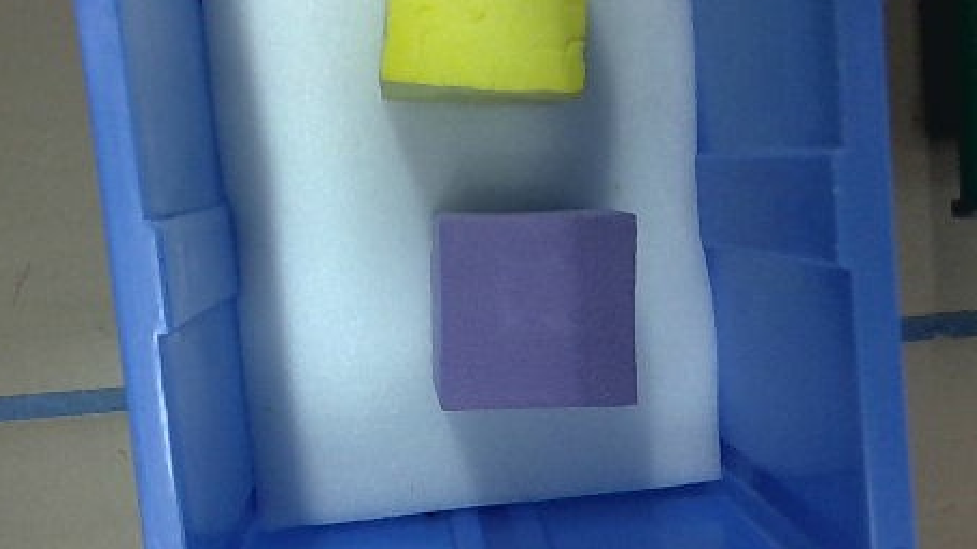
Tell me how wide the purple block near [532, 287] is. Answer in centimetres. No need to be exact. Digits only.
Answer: 6
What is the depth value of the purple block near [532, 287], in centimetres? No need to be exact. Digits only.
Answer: 30
